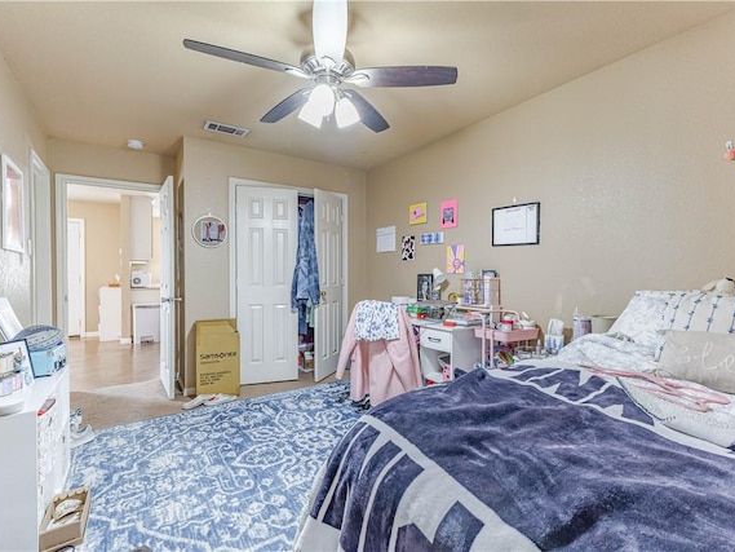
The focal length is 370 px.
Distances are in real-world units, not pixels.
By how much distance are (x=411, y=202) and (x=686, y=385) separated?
297 centimetres

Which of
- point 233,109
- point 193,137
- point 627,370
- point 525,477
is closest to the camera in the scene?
point 525,477

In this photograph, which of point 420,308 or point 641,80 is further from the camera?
point 420,308

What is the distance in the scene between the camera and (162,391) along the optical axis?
12.3 feet

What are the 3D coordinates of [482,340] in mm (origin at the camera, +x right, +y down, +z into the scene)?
(874, 490, 2782)

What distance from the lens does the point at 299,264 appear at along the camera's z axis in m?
4.16

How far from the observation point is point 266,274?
4.04 meters

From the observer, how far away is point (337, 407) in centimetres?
314

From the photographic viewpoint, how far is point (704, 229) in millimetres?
1866

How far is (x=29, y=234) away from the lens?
2885 millimetres

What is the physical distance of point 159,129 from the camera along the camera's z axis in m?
3.37

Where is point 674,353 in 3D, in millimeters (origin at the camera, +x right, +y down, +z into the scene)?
(1203, 304, 1418)

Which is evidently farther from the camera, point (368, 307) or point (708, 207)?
point (368, 307)

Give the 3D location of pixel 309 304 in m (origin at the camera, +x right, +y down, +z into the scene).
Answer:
(-0.65, 0.32, 4.20)

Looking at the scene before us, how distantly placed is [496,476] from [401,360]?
2.14 m

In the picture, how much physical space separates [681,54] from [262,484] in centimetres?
324

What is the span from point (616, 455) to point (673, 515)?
0.21 m

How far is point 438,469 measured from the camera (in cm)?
87

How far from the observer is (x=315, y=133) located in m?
3.46

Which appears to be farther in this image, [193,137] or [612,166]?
[193,137]

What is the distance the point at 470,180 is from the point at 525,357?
158 cm

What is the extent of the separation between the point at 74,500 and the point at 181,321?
7.12 ft

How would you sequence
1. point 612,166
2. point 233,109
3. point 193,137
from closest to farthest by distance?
point 612,166, point 233,109, point 193,137
